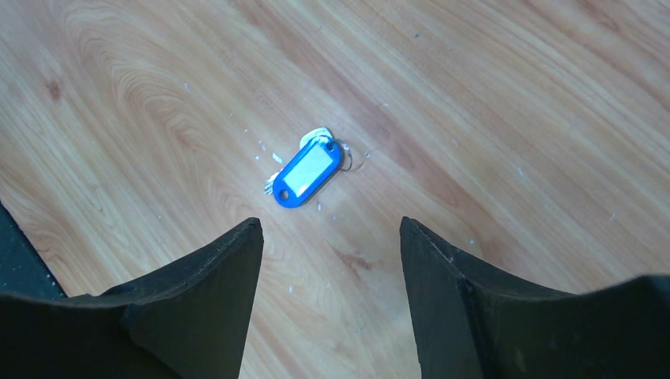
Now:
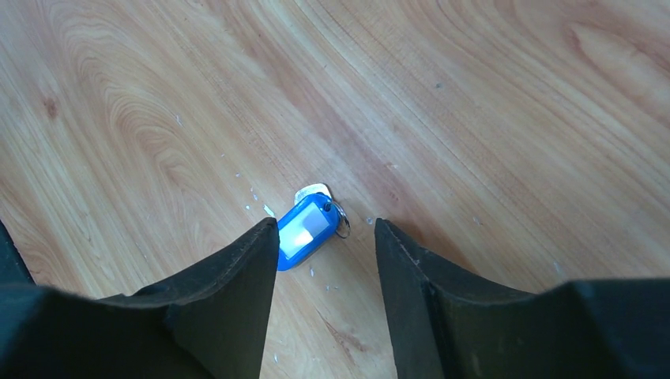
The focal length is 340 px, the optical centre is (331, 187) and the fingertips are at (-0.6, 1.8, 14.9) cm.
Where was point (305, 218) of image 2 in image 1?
[310, 159]
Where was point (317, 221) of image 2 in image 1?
[321, 160]
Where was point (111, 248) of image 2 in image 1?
[124, 215]
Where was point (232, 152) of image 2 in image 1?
[240, 111]
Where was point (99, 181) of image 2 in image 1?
[109, 154]
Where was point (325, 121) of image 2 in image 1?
[323, 74]
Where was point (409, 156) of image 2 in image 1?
[397, 95]
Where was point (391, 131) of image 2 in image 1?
[380, 76]
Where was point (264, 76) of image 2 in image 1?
[266, 40]
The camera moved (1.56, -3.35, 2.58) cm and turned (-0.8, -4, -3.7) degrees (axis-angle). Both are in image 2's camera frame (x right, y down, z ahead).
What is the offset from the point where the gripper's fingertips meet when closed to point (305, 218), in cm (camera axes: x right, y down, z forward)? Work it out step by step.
Same point in image 1: (310, 159)
Lens distortion: small
With the camera's turn undone = (310, 159) rotated by (0.8, 4, 3.7) degrees = (336, 154)
Disparity in y = 154 − 218 = -64 px
Pixels from centre = 154 − 187 = -33 px
Depth = (focal length × move down − pixels from centre × move ahead) / disparity = (340 × (-3.35) − (-33) × 2.58) / (-64) = (-1139 − (-85.14)) / (-64) = -1053.86 / (-64) = 16.5 cm
Right of the camera = (x − centre x) × depth / focal length = (305 − 331) × 16.5 / 340 = -1.3 cm
Down from the camera = (y − centre y) × depth / focal length = (218 − 187) × 16.5 / 340 = 1.5 cm
Offset = (right, down, depth) − fingertips = (-1.3, 1.5, 16.5) − (-0.6, 1.8, 14.9) = (-0.7, -0.3, 1.6) cm
Between the fingers? maybe
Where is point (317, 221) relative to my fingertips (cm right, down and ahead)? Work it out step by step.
Same point in image 1: (321, 160)
Lens distortion: small
With the camera's turn undone = (321, 160) rotated by (0.8, 4, 3.7) degrees = (347, 155)
Disparity in y = 155 − 221 = -66 px
Pixels from centre = 155 − 187 = -32 px
Depth = (focal length × move down − pixels from centre × move ahead) / disparity = (340 × (-3.35) − (-32) × 2.58) / (-66) = (-1139 − (-82.56)) / (-66) = -1056.44 / (-66) = 16.0 cm
Right of the camera = (x − centre x) × depth / focal length = (317 − 331) × 16.0 / 340 = -0.7 cm
Down from the camera = (y − centre y) × depth / focal length = (221 − 187) × 16.0 / 340 = 1.6 cm
Offset = (right, down, depth) − fingertips = (-0.7, 1.6, 16.0) − (-0.6, 1.8, 14.9) = (-0.1, -0.2, 1.1) cm
Between the fingers? maybe
